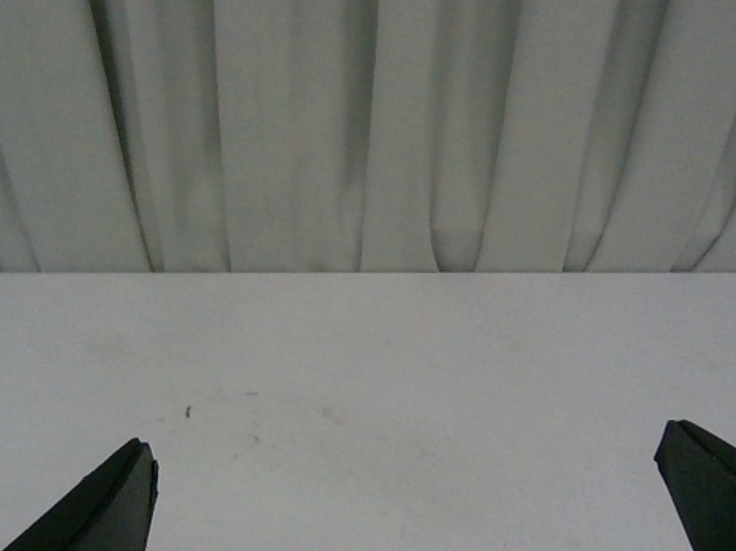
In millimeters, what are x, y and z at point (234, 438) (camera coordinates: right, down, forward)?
(-102, 124, 469)

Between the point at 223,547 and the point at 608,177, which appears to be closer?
the point at 223,547

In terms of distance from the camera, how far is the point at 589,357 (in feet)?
1.900

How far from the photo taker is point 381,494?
427mm

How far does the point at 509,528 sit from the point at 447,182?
1.134ft

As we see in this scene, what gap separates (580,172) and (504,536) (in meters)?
0.368

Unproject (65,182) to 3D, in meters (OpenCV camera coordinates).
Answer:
(-0.295, -0.091, 0.599)

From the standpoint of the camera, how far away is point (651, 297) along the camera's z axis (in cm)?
67.7

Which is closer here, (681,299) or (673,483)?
(673,483)

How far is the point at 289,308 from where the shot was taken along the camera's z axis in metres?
0.630

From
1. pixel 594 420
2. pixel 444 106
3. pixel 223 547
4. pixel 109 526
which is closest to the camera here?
pixel 109 526

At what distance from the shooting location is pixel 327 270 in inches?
26.49

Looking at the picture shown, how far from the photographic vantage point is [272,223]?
637 mm

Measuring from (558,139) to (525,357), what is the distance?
0.206 m

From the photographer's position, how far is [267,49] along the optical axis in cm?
54.8

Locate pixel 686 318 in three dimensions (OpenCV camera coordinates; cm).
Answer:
(31.7, 4.3, 64.5)

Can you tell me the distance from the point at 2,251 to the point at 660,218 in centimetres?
67.9

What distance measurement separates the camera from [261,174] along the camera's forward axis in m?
0.608

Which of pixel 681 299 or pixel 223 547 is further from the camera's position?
pixel 681 299

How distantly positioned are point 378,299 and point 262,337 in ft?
0.438

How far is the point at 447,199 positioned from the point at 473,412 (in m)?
0.233

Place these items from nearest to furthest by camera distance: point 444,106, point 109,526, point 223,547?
point 109,526 → point 223,547 → point 444,106

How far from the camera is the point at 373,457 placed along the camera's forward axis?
45.9cm
